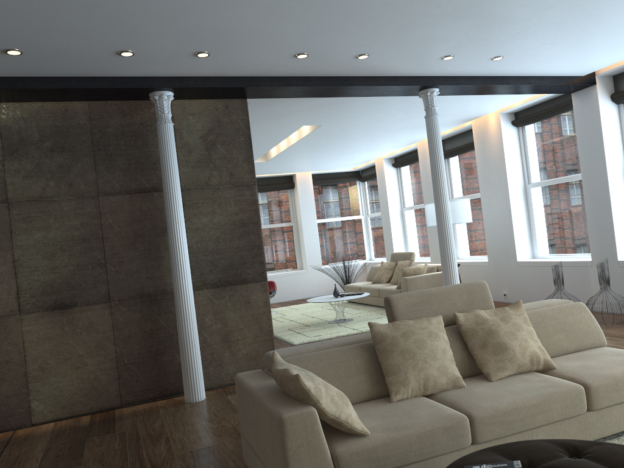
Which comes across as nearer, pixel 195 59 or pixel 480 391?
pixel 480 391

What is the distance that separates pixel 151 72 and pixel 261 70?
0.99m

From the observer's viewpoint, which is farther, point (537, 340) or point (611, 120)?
point (611, 120)

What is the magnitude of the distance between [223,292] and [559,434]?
3382mm

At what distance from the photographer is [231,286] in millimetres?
5469

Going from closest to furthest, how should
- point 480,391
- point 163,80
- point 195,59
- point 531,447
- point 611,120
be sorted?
point 531,447, point 480,391, point 195,59, point 163,80, point 611,120

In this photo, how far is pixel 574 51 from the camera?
561 centimetres

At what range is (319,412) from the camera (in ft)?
8.40

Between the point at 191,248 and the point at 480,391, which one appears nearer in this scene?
the point at 480,391

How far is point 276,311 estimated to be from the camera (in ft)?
36.1

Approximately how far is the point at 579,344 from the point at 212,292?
130 inches

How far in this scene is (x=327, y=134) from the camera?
8.52 metres

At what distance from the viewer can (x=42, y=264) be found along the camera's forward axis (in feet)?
16.0

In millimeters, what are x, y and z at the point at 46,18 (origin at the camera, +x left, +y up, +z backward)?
(1738, 1408, -3531)

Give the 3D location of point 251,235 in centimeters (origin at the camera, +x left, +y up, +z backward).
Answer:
(62, -2, -557)

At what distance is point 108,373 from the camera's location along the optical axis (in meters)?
5.03

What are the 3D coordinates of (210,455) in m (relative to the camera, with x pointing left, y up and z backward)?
(0.68, -1.49, -3.63)

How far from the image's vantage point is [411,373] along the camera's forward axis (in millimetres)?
3115

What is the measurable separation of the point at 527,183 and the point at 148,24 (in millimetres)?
6559

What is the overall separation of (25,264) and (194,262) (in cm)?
150

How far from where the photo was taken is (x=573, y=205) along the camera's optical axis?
770 centimetres

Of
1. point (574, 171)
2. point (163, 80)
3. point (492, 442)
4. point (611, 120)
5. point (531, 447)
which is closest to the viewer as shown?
point (531, 447)

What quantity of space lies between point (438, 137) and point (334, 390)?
13.3ft
